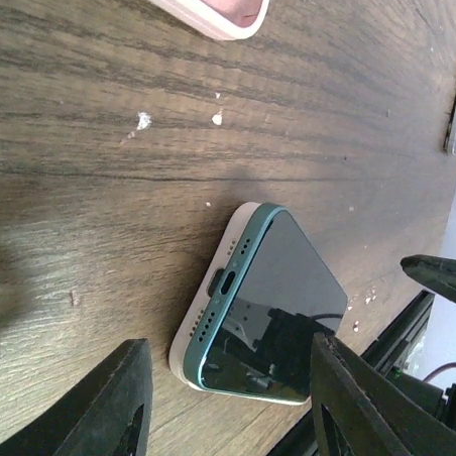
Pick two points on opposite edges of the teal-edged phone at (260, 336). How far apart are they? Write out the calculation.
Physical size ~ 7.1 cm
Endpoints: (236, 395), (304, 234)
Size in the image = sqrt((304 - 236)**2 + (395 - 234)**2) = 175 px
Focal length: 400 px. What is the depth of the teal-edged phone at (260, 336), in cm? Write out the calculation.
Depth = focal length * physical size / size in the image = 400 * 7.1 / 175 = 16.2 cm
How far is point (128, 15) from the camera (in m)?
0.101
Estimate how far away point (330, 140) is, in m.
0.215
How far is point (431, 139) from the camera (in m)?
0.415
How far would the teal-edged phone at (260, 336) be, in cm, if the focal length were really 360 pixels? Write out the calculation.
Depth = focal length * physical size / size in the image = 360 * 7.1 / 175 = 14.6 cm
